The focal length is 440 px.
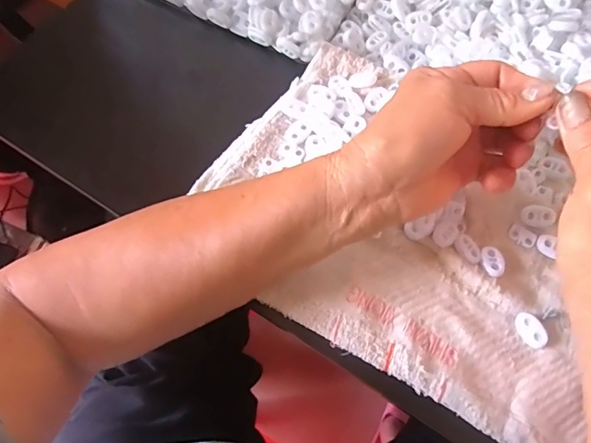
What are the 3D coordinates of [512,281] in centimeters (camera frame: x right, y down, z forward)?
(14.9, 4.0, 30.9)

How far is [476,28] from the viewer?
0.362 meters

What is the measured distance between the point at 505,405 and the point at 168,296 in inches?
8.40

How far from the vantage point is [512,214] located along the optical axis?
1.057 feet

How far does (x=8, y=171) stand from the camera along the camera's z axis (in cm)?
116.6

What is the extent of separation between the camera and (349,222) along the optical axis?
0.254 meters

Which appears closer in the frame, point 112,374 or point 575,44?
point 575,44

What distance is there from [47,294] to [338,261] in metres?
0.182

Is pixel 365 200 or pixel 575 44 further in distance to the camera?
pixel 575 44

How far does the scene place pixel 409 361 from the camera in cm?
28.5

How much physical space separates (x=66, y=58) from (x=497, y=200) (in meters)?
0.402

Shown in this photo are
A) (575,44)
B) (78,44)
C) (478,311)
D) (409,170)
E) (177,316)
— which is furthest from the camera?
(78,44)

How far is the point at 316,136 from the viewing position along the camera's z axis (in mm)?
340

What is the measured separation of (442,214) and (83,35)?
366 mm

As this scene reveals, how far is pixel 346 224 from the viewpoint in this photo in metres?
0.255

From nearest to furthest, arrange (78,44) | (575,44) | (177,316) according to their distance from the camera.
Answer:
(177,316)
(575,44)
(78,44)

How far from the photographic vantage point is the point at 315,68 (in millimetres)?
357

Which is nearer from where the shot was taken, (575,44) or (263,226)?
(263,226)

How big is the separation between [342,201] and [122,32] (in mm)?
310

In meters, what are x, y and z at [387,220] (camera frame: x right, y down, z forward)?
(0.052, -0.001, 0.254)

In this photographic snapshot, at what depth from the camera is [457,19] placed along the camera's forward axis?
1.206 ft

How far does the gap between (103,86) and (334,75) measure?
25.7cm

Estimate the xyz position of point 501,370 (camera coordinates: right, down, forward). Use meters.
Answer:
(0.131, 0.094, 0.288)
